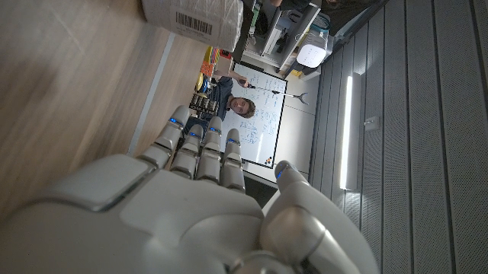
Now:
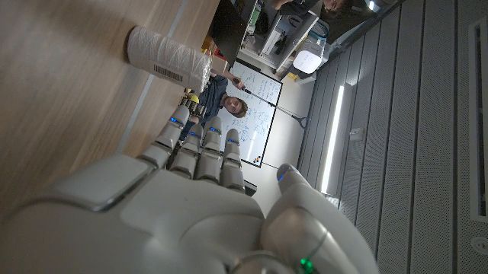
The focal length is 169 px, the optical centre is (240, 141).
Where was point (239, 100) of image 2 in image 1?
[245, 100]
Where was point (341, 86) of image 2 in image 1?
[349, 76]
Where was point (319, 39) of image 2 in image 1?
[322, 31]
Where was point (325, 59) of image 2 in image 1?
[330, 52]
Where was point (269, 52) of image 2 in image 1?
[271, 52]
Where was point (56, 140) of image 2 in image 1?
[54, 97]
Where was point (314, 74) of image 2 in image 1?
[319, 69]
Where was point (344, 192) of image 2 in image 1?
[365, 186]
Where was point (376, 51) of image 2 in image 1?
[383, 36]
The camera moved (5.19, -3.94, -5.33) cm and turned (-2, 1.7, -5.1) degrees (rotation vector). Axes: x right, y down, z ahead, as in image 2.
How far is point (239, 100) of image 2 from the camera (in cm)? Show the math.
Same point in image 1: (245, 100)
Lens distortion: small
With the camera's turn undone = (245, 100) rotated by (2, -1.7, 5.1) degrees = (244, 94)
Parallax in y = 94 − 100 = -6 px, too small to triangulate
Depth by eye ≈ 165.3 cm
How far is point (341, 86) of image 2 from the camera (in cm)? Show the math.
Same point in image 1: (349, 76)
Lens distortion: small, but non-square pixels can throw off triangulation
Depth by eye ≈ 200.6 cm
